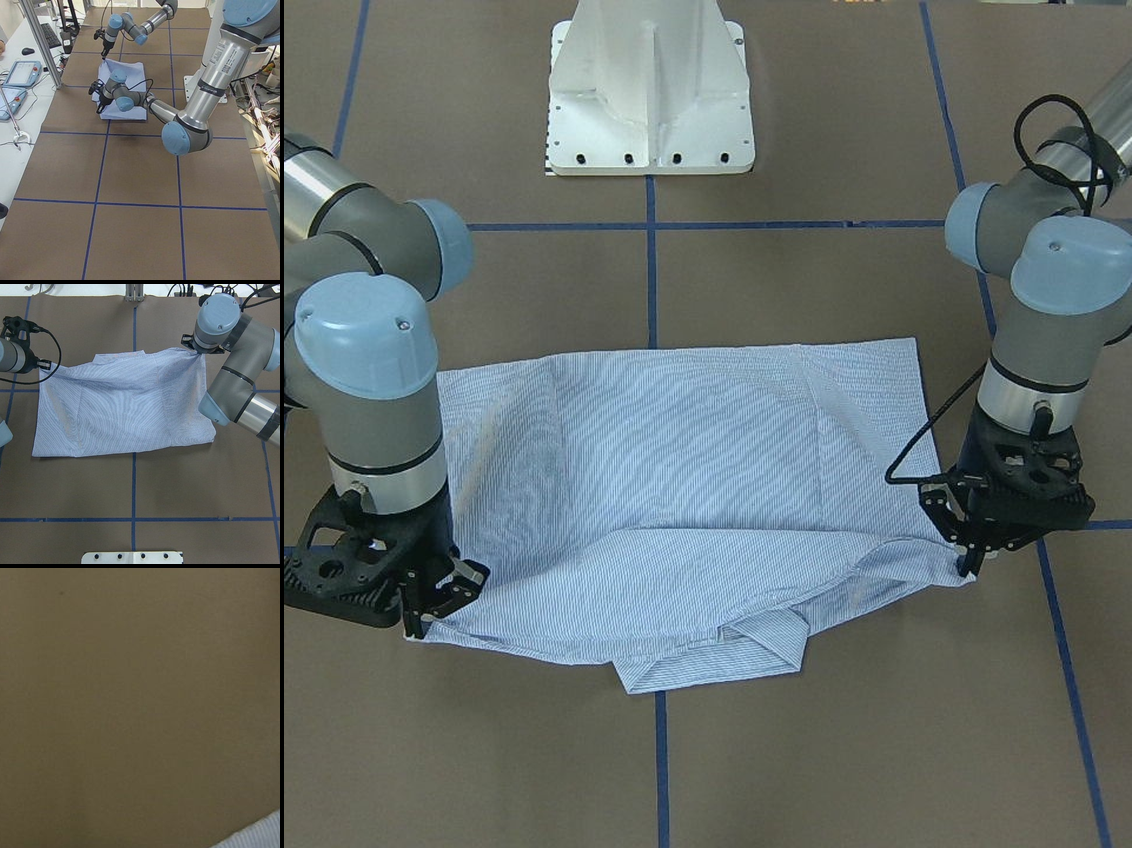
- How far back from the lens is the point at column 204, row 631, in mm? Return JSON.
- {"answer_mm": 307}
- Distance of the point at column 8, row 817 relative to the point at column 9, row 642, in mm? Return JSON.
- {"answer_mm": 123}
- What is the depth value of the point at column 171, row 668, in mm? Return JSON.
- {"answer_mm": 293}
